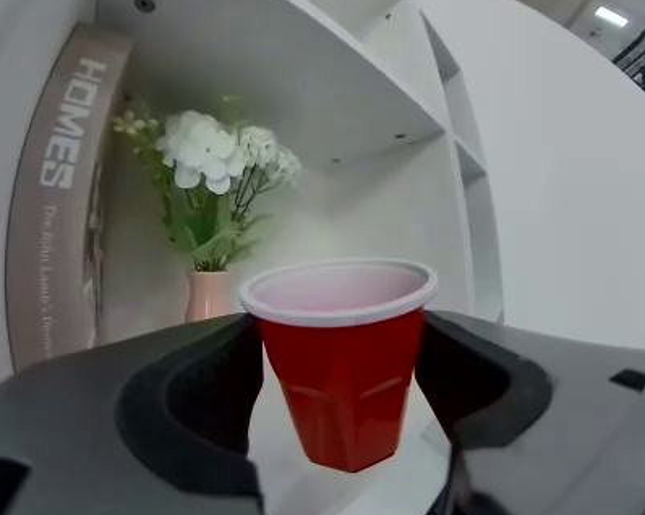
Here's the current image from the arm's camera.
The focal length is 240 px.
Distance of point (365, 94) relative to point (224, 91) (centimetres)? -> 13.9 cm.
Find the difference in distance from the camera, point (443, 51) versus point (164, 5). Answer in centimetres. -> 31.7 cm.
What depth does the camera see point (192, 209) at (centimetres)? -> 19.7 cm.
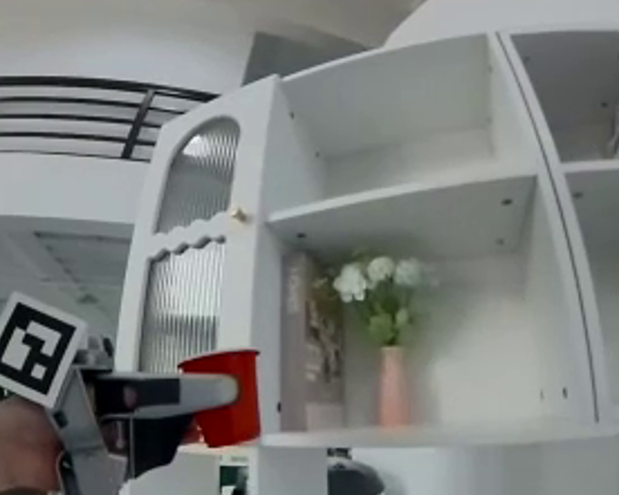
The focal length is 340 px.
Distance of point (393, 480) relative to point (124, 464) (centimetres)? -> 134.0 cm.
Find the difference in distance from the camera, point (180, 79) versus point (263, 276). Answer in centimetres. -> 243.0 cm.
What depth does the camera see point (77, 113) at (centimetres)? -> 250.2 cm.
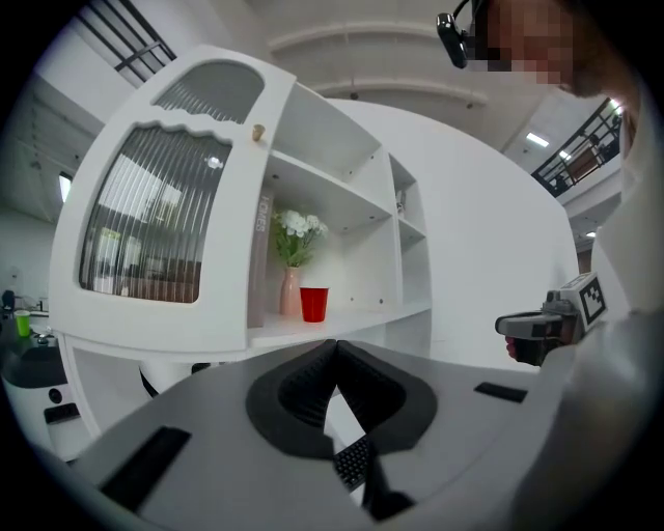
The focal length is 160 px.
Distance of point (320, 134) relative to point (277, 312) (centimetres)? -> 63.0 cm.
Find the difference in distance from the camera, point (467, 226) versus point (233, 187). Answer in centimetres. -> 50.0 cm.
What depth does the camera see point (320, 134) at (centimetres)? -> 47.6 cm.
